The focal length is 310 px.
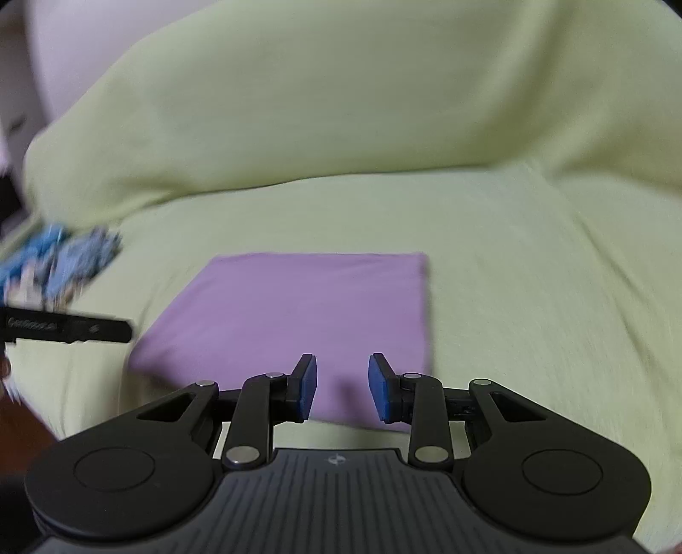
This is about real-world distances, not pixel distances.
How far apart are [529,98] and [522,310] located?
0.421m

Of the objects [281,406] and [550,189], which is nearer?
[281,406]

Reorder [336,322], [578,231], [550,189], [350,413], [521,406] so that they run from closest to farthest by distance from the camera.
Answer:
1. [521,406]
2. [350,413]
3. [336,322]
4. [578,231]
5. [550,189]

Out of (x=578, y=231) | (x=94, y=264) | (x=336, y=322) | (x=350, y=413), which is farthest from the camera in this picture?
(x=94, y=264)

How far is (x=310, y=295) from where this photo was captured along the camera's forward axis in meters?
0.284

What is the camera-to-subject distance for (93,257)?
1.781 ft

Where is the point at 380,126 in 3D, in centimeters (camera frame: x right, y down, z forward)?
(7.3, -28.1, 50.9)

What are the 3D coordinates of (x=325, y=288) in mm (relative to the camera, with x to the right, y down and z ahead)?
(-12, 2, 289)

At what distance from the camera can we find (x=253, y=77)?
49.4 centimetres

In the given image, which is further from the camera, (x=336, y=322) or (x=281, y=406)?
(x=336, y=322)

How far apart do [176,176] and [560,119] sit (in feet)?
2.744

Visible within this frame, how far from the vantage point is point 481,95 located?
0.425m

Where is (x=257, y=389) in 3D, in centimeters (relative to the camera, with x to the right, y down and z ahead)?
(-2.3, 3.0, 8.6)

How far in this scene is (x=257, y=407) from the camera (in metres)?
0.075

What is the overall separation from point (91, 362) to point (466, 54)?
689 millimetres

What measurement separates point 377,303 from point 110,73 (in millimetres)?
899

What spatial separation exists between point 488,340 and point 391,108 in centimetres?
43.6

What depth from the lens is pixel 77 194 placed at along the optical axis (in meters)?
0.770

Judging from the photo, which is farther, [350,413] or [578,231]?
[578,231]

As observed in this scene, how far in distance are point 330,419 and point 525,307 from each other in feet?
0.601

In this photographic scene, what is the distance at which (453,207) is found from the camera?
39.7 centimetres

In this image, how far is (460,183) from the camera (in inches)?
18.14

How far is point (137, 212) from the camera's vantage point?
2.508 feet
